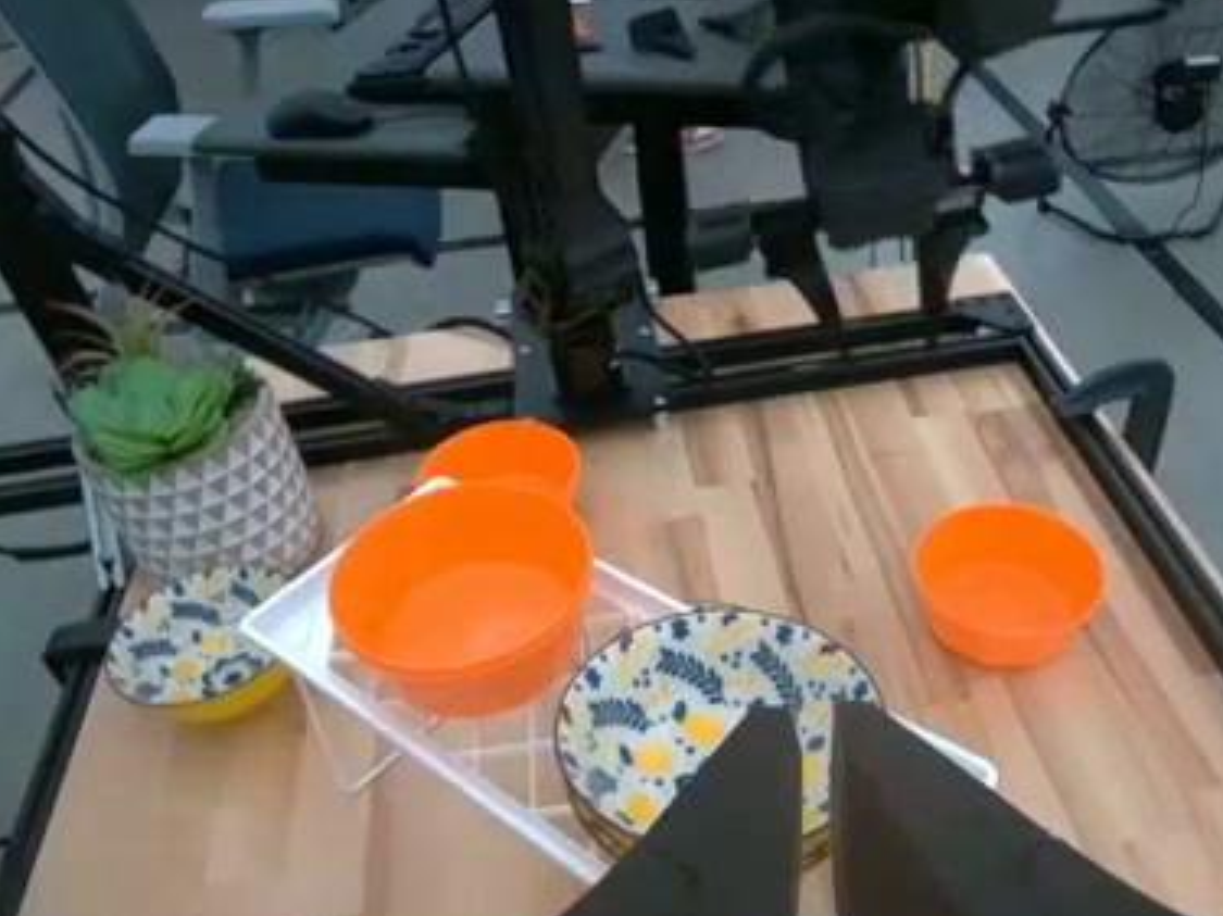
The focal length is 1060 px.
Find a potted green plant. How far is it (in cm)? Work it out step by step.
Location: (197, 480)
Endpoints: (126, 310), (232, 563)
Size in pixels = sqrt((232 - 126)**2 + (563 - 310)**2) = 274 px
Real size ~ 18.1 cm
Distance = focal length * real size / size in pixels = 1060 * 18.1 / 274 = 70.0 cm
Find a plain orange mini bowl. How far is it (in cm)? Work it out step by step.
Location: (1009, 581)
Endpoints: (918, 586), (1103, 586)
Size in pixels = 1103 - 918 = 185 px
Real size ~ 11.7 cm
Distance = focal length * real size / size in pixels = 1060 * 11.7 / 185 = 67.0 cm
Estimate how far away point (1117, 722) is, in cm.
63.3
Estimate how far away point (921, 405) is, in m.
0.866
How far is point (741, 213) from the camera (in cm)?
52.0
